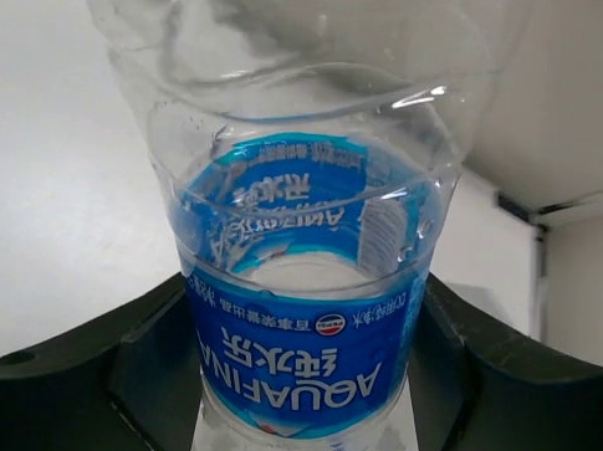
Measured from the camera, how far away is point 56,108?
506 mm

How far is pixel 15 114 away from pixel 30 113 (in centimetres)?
1.3

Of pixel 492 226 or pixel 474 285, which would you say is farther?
pixel 492 226

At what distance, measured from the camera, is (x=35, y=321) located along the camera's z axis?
0.461 metres

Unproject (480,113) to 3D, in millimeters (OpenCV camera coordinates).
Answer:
(272, -170, 724)

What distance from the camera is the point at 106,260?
0.502 m

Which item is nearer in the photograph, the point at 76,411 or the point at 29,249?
the point at 76,411

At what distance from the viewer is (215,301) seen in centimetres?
9.4

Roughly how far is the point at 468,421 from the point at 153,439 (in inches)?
2.32

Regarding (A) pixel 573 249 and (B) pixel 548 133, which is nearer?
(B) pixel 548 133

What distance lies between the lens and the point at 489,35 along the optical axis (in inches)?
22.88

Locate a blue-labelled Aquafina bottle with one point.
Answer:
(303, 337)

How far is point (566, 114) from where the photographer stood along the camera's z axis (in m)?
0.689

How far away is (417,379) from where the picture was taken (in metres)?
0.120

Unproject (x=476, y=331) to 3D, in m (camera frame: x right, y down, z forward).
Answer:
(0.033, 0.020, 0.089)

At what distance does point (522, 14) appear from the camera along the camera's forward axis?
54.8 cm

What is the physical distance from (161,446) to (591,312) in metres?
0.965

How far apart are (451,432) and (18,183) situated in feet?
1.633
